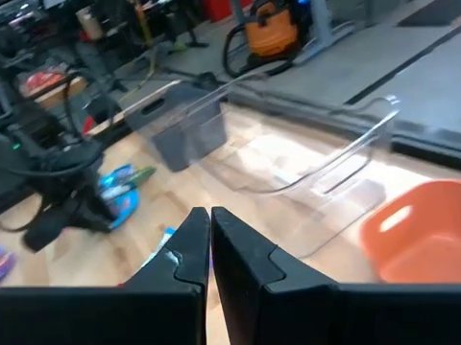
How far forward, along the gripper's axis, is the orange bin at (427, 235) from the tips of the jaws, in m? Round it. Approx. 0.14 m.
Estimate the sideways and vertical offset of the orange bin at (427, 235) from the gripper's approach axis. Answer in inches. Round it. It's 8 in to the right and 4 in down.
